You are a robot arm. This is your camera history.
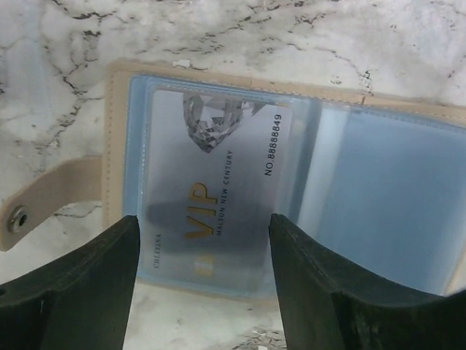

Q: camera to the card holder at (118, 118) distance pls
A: 150 millimeters
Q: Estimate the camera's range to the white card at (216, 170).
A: 150 millimeters
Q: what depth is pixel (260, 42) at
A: 140 millimeters
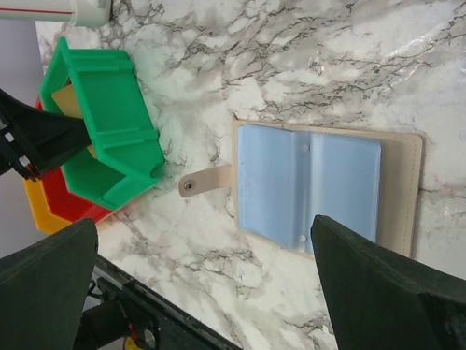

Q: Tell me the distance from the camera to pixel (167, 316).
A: 506 millimeters
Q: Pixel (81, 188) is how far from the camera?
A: 453 millimeters
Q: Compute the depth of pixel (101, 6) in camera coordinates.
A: 428 millimeters
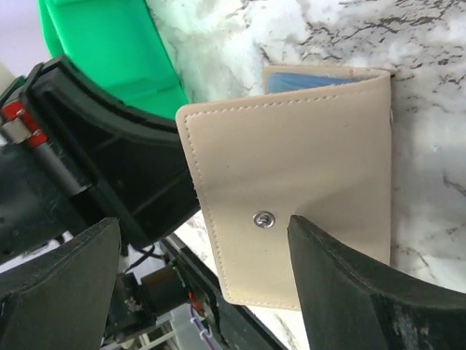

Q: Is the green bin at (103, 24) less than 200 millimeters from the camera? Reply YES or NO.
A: NO
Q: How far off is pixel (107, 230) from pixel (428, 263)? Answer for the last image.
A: 126 millimeters
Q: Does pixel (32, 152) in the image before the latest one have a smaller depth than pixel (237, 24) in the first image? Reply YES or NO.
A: NO
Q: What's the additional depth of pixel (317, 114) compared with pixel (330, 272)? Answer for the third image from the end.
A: 55 millimeters
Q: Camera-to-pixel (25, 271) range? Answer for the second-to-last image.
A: 90 millimeters
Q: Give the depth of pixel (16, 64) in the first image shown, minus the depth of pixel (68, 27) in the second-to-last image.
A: -405 millimeters
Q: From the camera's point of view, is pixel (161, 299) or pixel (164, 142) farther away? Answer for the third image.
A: Pixel (161, 299)
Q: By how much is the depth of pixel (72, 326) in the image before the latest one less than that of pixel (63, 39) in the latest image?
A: 154 millimeters
